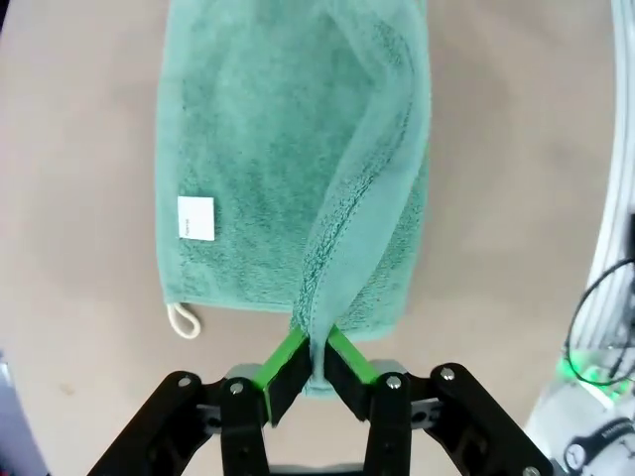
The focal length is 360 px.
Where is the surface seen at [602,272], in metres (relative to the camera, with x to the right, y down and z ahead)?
(0.420, 0.042, 0.409)

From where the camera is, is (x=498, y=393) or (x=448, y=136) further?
(x=498, y=393)

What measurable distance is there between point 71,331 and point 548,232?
440 mm

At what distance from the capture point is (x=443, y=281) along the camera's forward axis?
267 millimetres

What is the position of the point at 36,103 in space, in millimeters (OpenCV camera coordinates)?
(-250, -125, 233)

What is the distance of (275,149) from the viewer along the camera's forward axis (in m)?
0.24

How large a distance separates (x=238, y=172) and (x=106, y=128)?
11.7 cm

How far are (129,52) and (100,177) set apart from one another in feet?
0.34

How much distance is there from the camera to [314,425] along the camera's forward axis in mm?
304

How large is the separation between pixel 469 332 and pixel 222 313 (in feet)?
0.67

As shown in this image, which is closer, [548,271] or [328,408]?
[548,271]

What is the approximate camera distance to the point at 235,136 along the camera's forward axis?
0.24 meters

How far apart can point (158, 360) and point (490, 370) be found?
0.30 metres

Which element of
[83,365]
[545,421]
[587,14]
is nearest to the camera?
[587,14]

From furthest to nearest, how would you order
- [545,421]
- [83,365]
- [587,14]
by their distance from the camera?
[545,421] > [83,365] > [587,14]

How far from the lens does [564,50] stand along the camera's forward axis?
217mm

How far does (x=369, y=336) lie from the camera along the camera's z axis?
276 millimetres

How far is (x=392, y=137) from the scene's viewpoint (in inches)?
5.91

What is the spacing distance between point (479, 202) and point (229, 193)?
18.5 cm

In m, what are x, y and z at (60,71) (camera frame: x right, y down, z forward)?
(-0.220, -0.147, 0.226)

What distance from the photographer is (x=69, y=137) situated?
0.24 meters

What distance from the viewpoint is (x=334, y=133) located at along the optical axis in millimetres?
240

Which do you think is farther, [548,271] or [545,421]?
[545,421]
